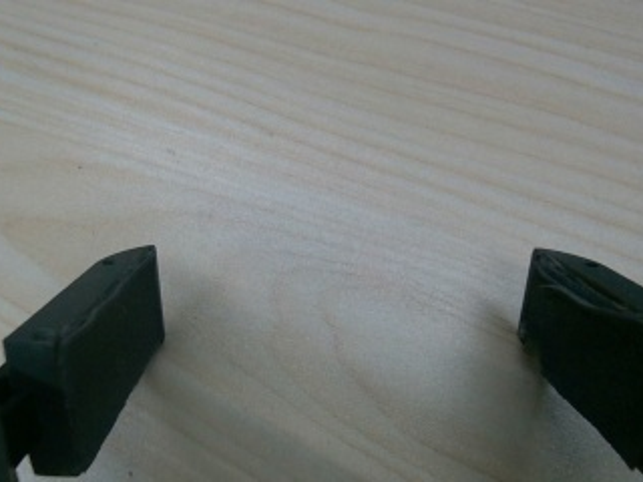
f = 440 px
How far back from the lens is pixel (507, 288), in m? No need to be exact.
about 0.11 m
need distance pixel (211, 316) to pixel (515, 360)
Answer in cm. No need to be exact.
about 7 cm
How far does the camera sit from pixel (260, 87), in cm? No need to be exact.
about 14 cm
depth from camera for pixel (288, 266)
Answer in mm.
about 110 mm
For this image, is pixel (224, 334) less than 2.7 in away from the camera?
nope
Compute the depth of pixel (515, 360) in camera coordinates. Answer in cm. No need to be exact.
about 10 cm
